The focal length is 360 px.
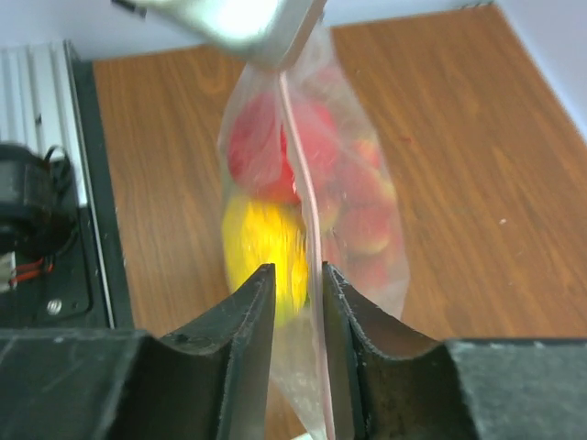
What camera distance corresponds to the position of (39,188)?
1.072 ft

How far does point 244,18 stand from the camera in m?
0.073

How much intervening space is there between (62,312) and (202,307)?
0.149m

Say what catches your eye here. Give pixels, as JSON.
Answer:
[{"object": "zip strip", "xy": [301, 165]}]

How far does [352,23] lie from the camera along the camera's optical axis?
23.56 inches

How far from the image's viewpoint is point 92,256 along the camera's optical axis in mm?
419

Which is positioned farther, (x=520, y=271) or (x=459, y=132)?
(x=459, y=132)

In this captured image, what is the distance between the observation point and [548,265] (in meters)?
0.484

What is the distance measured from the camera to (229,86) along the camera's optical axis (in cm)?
52.6

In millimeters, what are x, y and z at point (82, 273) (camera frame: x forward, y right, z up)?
(407, -249, -55)

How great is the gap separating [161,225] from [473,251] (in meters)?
0.405

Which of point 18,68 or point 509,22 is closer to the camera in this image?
point 18,68

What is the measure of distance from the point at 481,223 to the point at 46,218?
513mm

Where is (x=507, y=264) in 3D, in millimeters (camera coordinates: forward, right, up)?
(478, 276, -52)

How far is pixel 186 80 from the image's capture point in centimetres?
52.2

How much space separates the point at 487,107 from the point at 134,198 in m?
0.541

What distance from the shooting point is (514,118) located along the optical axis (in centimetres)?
56.6
